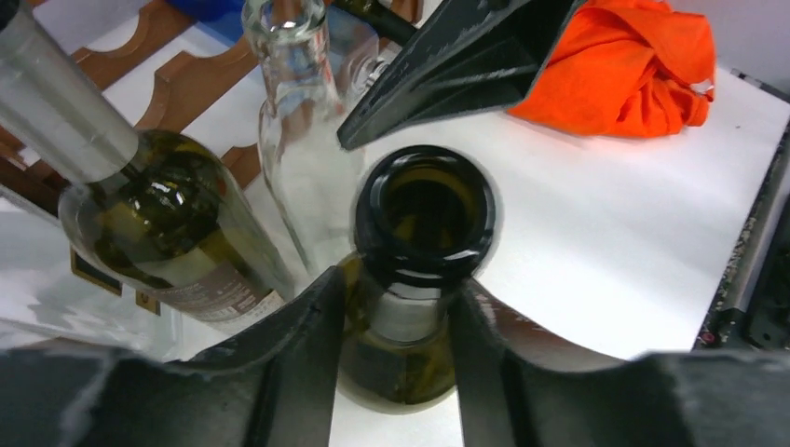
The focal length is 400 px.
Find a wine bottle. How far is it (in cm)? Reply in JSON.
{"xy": [160, 223], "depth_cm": 16.8}
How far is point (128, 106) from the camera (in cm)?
42.9
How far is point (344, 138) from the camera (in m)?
0.16
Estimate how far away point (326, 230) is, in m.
0.24
